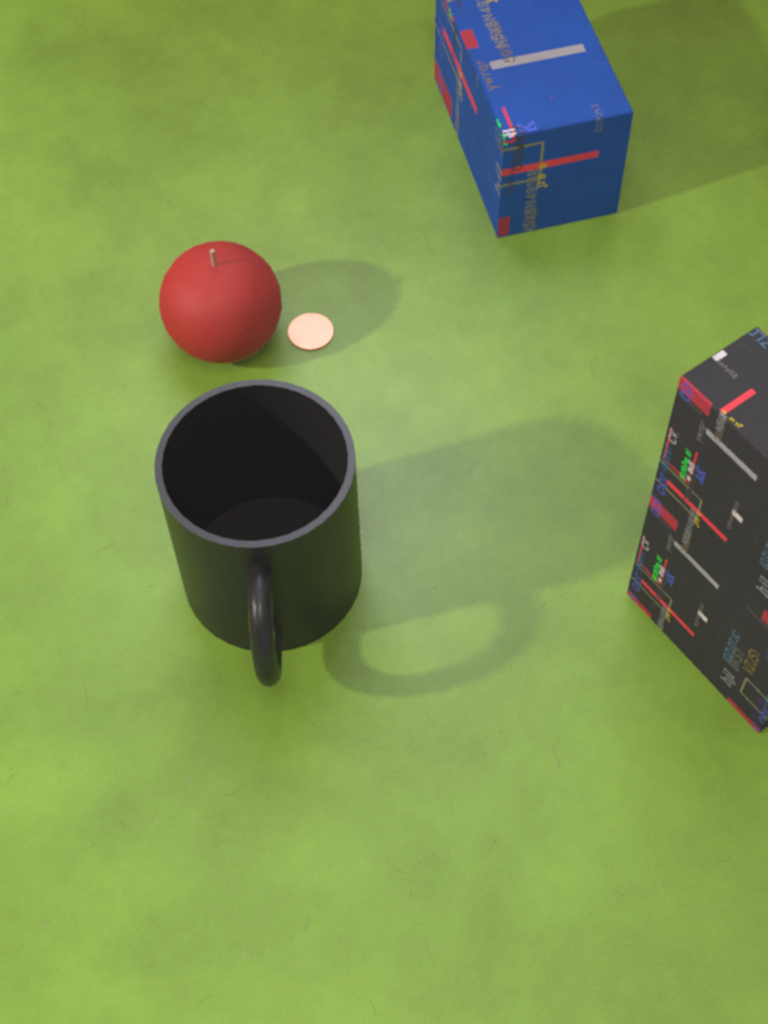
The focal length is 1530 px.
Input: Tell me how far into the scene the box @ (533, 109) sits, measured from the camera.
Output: Estimated at 75.9 centimeters.
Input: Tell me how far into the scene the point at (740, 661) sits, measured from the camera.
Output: Estimated at 63.9 centimeters.
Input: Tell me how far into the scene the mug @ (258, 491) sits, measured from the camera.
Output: Estimated at 71.9 centimeters.
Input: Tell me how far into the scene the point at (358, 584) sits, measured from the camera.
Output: Estimated at 69.7 centimeters.
